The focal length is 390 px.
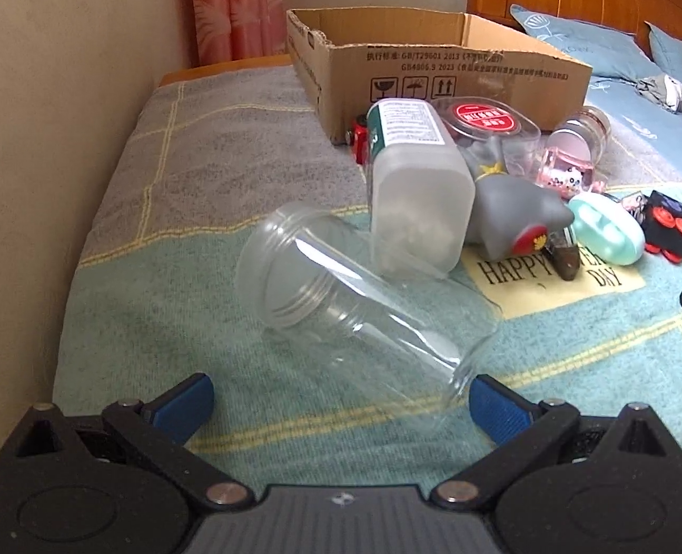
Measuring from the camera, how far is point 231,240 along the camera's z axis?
20.9 centimetres

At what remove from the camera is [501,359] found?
16.0 cm

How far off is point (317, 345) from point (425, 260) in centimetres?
6.8

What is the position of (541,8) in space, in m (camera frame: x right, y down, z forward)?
(0.747, -1.010, 1.070)

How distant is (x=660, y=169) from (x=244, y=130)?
16.50 inches

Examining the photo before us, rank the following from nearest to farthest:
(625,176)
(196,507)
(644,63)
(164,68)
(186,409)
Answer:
(196,507) < (186,409) < (625,176) < (164,68) < (644,63)

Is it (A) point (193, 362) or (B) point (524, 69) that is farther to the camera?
(B) point (524, 69)

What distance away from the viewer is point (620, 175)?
0.930ft

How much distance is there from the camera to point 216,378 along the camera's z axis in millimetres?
153

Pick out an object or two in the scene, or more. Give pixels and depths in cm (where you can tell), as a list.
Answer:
- mint egg-shaped case [604, 225]: 19.9 cm
- open cardboard box [430, 62]: 24.5 cm
- frosted white bottle [414, 184]: 15.4 cm
- clear plastic jar [362, 310]
- grey toy [514, 209]: 17.4 cm

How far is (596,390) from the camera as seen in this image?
145mm

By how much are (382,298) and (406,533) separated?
9.6 centimetres

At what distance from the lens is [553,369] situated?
0.155 m

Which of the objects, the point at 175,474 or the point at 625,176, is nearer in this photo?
the point at 175,474

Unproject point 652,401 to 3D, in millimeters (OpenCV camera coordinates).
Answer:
(149, 58, 137)

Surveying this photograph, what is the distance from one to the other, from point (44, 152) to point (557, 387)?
1.004 feet

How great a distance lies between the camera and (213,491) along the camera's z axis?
0.059 m

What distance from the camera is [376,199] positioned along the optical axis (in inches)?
6.33
